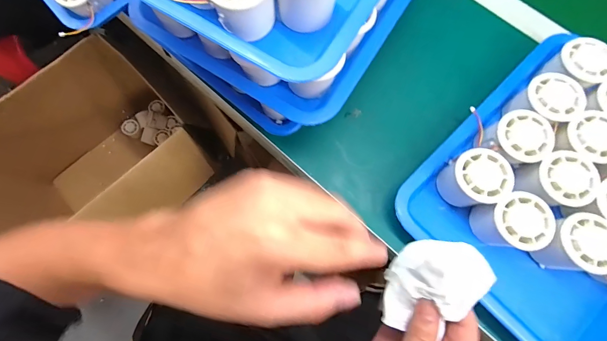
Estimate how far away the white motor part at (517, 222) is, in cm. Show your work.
Edge pixels: (469, 222), (556, 222)
Physical size: about 9.5 cm
Apparent size = 556 - 469 = 87 px
Focal length: about 310 px
Depth = focal length * physical size / apparent size = 310 * 9.5 / 87 = 33.9 cm
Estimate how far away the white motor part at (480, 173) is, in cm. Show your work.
Edge pixels: (436, 177), (514, 177)
Physical size: about 8.7 cm
Apparent size = 514 - 436 = 78 px
Depth = focal length * physical size / apparent size = 310 * 8.7 / 78 = 34.6 cm
